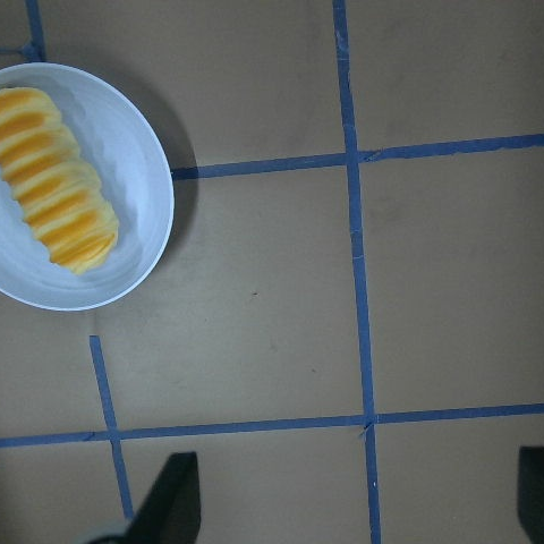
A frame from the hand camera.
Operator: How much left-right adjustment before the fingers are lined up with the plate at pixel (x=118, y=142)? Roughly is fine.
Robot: 18 centimetres to the left
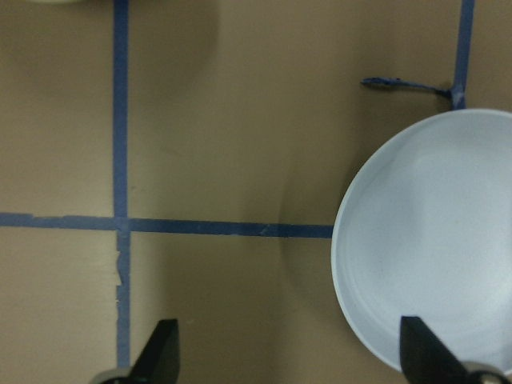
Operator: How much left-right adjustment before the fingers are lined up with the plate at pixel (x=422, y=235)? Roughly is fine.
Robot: 11 centimetres to the right
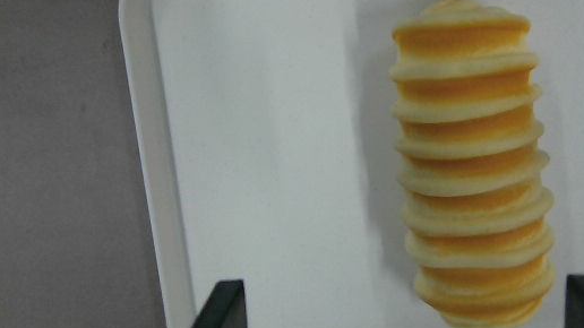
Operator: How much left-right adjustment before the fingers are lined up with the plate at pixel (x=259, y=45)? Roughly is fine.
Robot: 6 centimetres to the left
